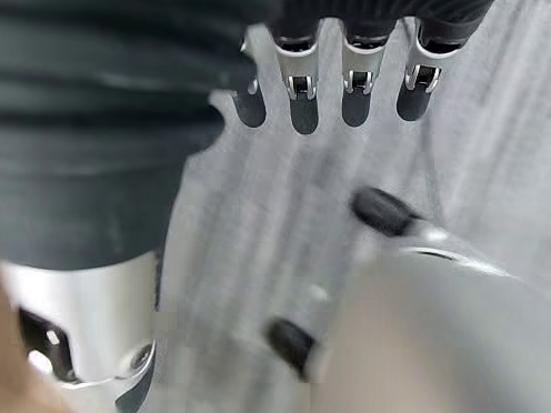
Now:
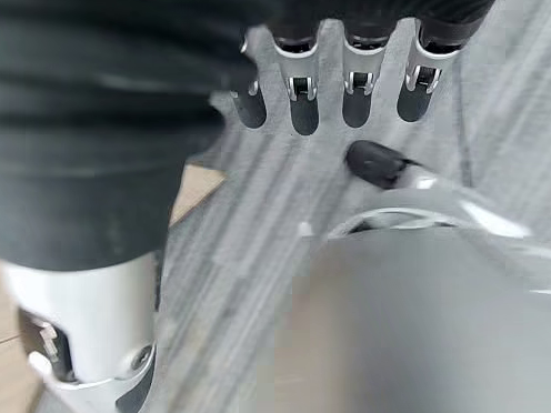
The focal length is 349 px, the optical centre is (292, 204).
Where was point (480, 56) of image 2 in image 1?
[457, 108]
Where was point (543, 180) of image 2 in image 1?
[537, 216]
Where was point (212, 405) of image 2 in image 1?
out of view
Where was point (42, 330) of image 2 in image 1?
on the gripper
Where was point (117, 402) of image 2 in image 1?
on the gripper
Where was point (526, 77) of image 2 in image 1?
[503, 122]
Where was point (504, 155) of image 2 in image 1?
[497, 198]
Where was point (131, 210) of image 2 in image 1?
on the gripper
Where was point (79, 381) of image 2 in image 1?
on the gripper
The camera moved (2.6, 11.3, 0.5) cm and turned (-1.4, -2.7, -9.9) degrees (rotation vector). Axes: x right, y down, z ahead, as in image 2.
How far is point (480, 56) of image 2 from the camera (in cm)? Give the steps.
Same point in image 1: (457, 108)
Lens distortion: small
Corrected for the turn = (457, 108) rotated by (1.4, 2.7, 9.9) degrees = (494, 129)
Disparity in y = 129 - 56 = 73 px
Pixels from centre = 129 - 204 = -75 px
Depth = (focal length * move down - pixels from centre * move ahead) / disparity = (349 * 11.3 - (-75) * 0.5) / 73 = (3943.7 - (-37.5)) / 73 = 3981.2 / 73 = 54.5 cm
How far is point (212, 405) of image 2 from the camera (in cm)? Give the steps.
Same point in image 1: out of view, so can't triangulate
Depth: about 65.8 cm
